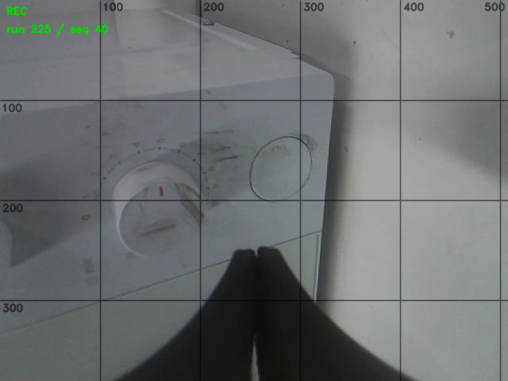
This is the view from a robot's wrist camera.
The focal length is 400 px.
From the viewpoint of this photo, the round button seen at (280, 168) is 19.8 cm away.
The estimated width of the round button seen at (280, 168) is 3.5 cm.
